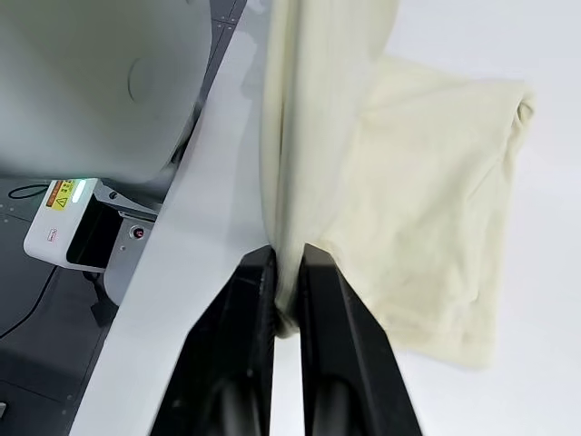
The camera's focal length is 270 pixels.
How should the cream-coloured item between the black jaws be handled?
It should be gripped gently and moved slowly so that it does not snag or slip.

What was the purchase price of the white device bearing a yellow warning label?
The photo cannot tell.

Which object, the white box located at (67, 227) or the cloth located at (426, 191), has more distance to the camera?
the white box

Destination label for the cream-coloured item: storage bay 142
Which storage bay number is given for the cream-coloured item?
Storage bay 142.

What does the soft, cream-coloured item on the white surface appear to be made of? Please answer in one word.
Fabric

